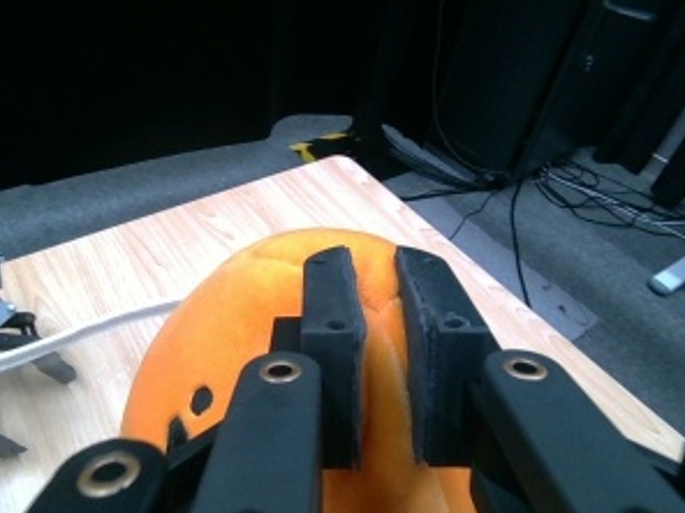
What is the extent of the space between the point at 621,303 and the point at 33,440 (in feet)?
5.265

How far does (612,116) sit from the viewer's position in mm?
2039

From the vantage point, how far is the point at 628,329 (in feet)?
4.902

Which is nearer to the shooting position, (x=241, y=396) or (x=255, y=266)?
(x=241, y=396)

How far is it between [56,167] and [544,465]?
167.6 cm

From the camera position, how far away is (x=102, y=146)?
1493 millimetres

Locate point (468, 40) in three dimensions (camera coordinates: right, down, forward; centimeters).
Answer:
(39.1, -67.4, 156.7)

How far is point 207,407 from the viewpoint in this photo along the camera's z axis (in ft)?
0.330

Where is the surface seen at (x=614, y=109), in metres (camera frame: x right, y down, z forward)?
(1.076, -0.583, 2.010)

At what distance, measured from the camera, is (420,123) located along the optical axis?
1.834m

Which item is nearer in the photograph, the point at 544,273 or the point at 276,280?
the point at 276,280

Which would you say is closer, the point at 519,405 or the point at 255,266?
the point at 519,405

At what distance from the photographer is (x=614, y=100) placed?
6.385 ft

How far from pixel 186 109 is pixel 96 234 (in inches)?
42.42

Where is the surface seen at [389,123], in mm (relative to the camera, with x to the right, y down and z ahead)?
(177, -502, 1901)

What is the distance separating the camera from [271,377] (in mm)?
68

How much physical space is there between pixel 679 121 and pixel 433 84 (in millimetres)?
1020

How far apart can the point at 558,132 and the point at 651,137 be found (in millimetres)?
488

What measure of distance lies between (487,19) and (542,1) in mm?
162

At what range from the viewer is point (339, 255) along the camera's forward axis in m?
0.106

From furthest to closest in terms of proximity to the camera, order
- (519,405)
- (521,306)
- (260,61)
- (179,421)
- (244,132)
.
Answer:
(244,132), (260,61), (521,306), (179,421), (519,405)

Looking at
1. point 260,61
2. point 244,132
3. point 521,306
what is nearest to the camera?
point 521,306

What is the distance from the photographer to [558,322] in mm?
1473
